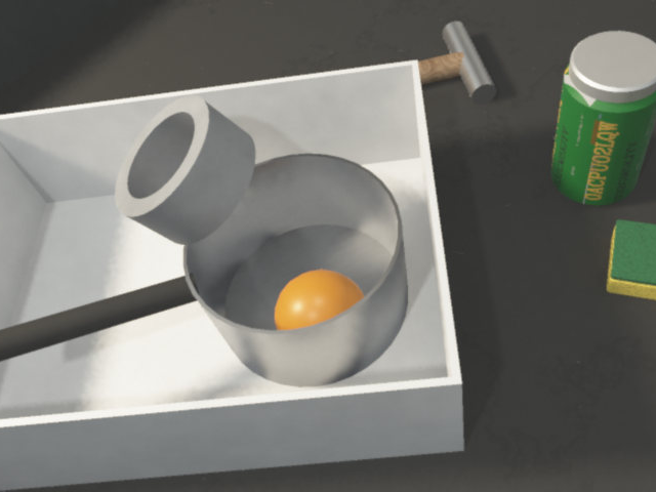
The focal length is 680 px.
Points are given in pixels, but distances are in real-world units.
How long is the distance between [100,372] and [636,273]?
0.452 metres

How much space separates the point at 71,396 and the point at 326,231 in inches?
10.26

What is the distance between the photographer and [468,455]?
497 millimetres

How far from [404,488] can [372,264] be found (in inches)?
7.66

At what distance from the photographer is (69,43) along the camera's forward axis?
2.927 ft

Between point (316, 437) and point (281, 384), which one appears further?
point (281, 384)

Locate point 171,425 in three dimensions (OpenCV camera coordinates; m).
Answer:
(-0.101, 0.117, 0.448)

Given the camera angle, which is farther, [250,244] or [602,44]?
[250,244]

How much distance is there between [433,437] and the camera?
0.475m

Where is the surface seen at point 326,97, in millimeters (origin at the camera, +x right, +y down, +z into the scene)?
(-1, -132, 608)

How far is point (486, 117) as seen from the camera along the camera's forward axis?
0.693 meters

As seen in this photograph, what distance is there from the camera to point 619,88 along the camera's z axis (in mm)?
496

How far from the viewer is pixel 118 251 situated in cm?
66.8

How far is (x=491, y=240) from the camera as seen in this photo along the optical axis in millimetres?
604

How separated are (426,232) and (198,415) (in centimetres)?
27.9

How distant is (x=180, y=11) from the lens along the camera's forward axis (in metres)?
0.893

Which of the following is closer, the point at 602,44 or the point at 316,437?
the point at 316,437
